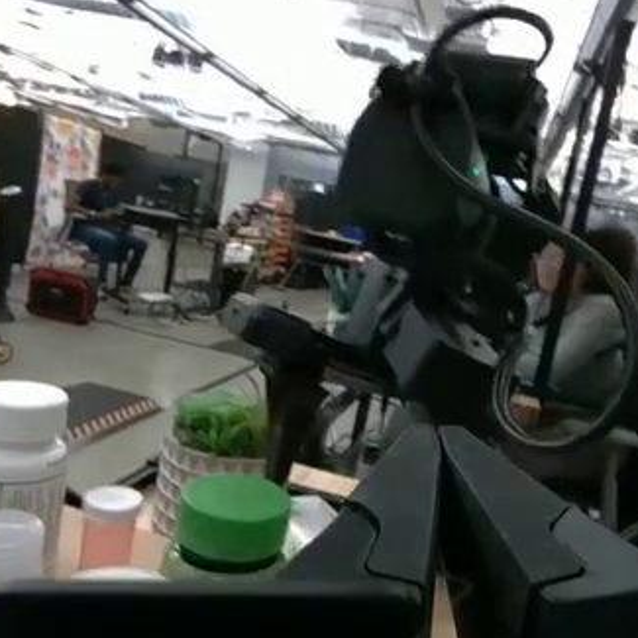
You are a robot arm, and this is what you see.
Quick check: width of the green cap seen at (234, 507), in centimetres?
4.0 cm

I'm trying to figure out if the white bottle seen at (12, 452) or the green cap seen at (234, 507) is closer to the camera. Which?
the green cap

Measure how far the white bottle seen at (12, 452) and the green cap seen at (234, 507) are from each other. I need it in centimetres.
13.8 cm

